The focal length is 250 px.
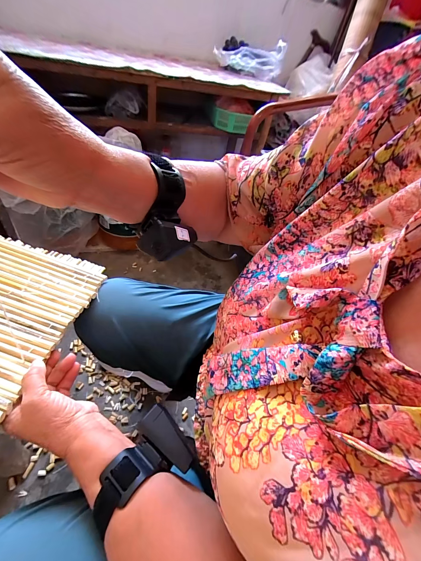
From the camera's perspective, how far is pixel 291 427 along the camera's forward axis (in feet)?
0.538

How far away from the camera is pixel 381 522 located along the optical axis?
4.46 inches

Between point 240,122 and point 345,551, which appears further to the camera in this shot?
point 240,122

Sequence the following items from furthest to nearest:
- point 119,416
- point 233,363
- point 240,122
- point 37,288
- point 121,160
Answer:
1. point 240,122
2. point 119,416
3. point 37,288
4. point 233,363
5. point 121,160

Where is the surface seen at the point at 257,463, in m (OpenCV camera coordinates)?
(0.031, 0.121, 0.162)

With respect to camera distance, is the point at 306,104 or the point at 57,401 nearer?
the point at 57,401

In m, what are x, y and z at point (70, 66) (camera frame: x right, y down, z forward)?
(-0.464, -0.707, 0.831)

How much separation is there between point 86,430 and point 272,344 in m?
0.212

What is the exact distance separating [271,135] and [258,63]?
1.148 feet

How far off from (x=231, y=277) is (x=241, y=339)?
3.126 feet

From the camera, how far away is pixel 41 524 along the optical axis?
222mm

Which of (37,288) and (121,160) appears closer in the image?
(121,160)

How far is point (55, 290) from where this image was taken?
1.220 ft

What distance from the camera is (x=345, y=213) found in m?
0.206

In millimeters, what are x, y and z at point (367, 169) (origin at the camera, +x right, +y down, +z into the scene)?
(113, -80, 184)

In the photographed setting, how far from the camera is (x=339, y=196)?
20.2 cm

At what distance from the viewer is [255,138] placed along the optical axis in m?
1.120

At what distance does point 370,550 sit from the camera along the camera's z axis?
0.370ft

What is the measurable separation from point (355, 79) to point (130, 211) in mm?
213

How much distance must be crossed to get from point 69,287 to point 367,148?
0.402 m

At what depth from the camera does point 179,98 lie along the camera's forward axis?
1.062 m

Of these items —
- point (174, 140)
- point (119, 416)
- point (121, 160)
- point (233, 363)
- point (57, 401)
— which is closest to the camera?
point (121, 160)

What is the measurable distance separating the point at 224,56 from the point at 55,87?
29.47 inches
